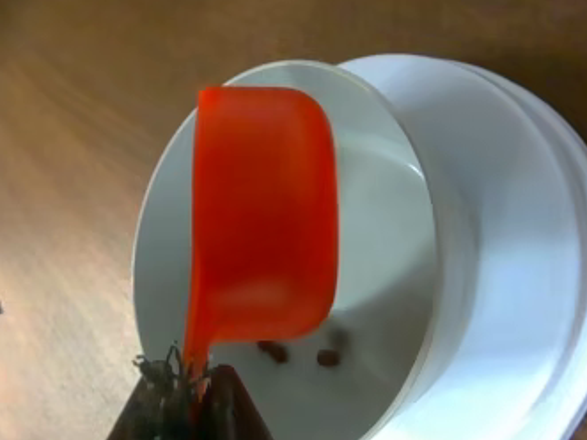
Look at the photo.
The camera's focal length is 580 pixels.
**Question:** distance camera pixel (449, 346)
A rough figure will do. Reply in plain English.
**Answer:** Pixel (449, 346) has a depth from the camera of 17 cm.

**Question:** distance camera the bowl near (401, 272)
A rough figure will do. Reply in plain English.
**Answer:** The bowl near (401, 272) has a depth from the camera of 19 cm.

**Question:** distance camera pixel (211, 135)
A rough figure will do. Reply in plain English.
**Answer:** Pixel (211, 135) has a depth from the camera of 12 cm.

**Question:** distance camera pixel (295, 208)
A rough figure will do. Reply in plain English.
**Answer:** Pixel (295, 208) has a depth from the camera of 12 cm.

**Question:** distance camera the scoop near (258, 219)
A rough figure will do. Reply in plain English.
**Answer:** The scoop near (258, 219) has a depth from the camera of 12 cm.

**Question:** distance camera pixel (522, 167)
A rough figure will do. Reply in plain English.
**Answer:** Pixel (522, 167) has a depth from the camera of 17 cm.

